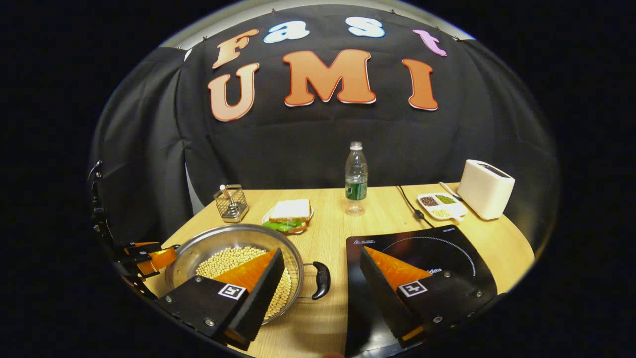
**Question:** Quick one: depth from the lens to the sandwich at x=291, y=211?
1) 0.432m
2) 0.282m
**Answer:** 1)

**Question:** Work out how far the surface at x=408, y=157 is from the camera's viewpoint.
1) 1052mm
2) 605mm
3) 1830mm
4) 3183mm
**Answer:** 2)

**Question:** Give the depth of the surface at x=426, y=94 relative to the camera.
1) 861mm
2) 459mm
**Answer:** 2)

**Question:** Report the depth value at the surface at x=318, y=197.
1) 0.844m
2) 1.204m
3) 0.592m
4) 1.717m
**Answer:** 3)

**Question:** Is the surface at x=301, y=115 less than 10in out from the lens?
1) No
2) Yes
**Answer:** 1)

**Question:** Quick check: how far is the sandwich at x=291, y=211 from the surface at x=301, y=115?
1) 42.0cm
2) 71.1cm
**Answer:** 1)

